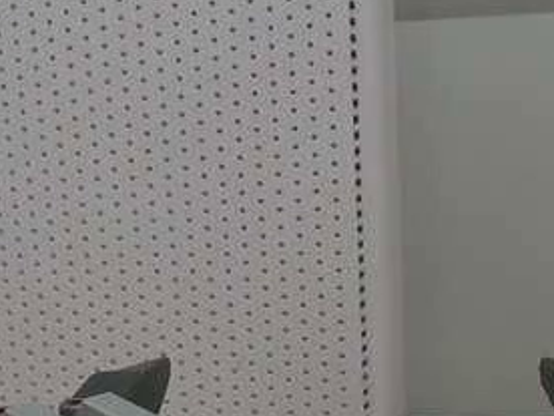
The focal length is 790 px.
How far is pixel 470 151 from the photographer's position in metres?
1.17

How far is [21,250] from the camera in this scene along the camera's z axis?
759mm

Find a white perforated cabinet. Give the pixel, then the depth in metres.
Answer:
(73, 101), 0.723 metres

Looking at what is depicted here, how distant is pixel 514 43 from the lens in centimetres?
112.4

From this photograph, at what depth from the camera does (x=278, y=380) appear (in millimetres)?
731

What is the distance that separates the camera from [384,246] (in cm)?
70.5

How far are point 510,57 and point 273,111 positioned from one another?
0.57m

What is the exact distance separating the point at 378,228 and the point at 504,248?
0.54 m

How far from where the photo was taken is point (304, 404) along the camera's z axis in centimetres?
73.1

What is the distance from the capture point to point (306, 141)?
68.8 centimetres

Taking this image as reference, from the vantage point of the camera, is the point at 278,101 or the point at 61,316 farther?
the point at 61,316

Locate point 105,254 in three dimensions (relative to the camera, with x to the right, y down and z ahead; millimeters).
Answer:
(-158, 43, 742)

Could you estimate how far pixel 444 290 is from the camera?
1210 mm

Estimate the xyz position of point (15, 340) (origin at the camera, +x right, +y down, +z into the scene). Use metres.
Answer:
(-0.251, 0.127, 0.777)

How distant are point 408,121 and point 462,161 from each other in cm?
10.7

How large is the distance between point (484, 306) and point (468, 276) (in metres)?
0.05
